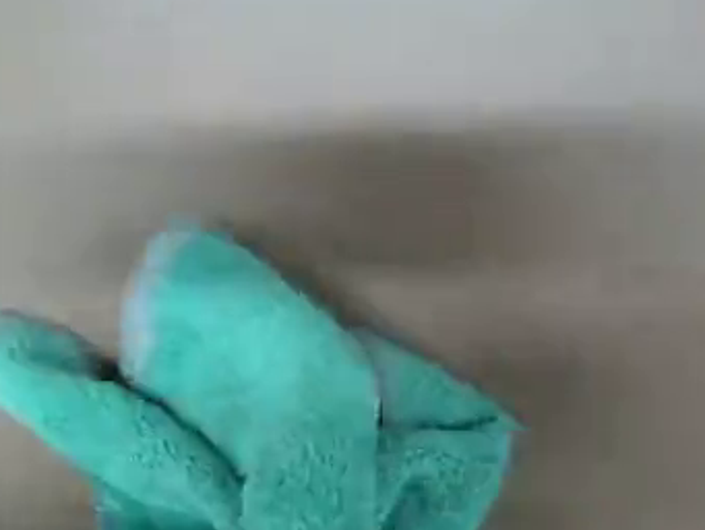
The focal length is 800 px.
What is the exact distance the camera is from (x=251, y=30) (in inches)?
6.46

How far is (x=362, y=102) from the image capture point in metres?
0.166

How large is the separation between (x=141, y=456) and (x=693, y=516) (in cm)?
12.7

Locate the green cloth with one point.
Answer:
(261, 456)

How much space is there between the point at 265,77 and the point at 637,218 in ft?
0.269

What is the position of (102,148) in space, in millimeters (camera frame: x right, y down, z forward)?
(-52, -24, 172)

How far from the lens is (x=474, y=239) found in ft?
0.560

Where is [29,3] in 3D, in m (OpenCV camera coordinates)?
(-0.064, -0.052, 0.166)

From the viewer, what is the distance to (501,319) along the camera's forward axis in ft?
0.572

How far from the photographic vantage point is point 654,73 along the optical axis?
6.30 inches

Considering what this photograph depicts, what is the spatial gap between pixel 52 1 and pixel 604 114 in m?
0.113

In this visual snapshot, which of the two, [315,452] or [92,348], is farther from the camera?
[92,348]

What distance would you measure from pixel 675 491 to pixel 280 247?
0.108 metres

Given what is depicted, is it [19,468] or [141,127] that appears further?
[19,468]

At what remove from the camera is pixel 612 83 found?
0.161 meters

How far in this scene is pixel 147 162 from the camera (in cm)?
17.2

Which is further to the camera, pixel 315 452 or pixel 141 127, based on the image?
pixel 141 127

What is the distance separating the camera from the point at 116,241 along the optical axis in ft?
0.580
